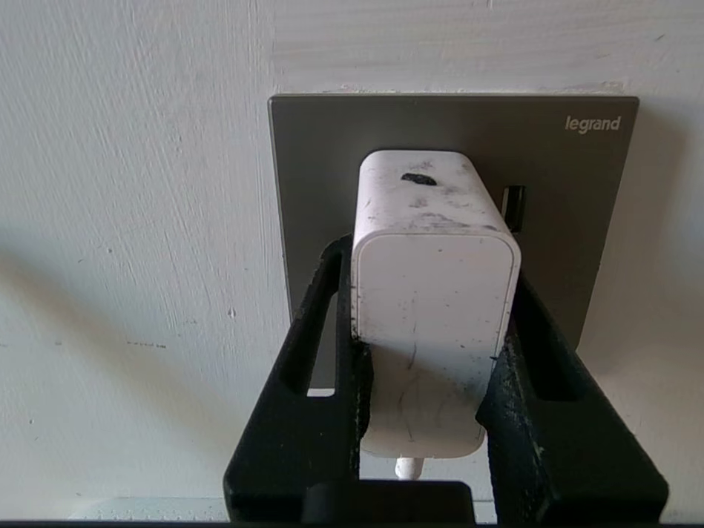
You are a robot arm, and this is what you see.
With the camera held level facing north, which way from centre lies the dark grey wall socket at pixel x=545, y=143, west or east?
Answer:
east
In top-left-origin pixel coordinates, would checking whether the y of the white adapter at pixel x=436, y=253 is below the y of the dark grey wall socket at pixel x=545, y=143 numerically return true?
Answer:
no
To push the dark grey wall socket at pixel x=545, y=143 off the nearer of the photo's left and right edges, which side of it do I poke, left or right?
Answer:
left
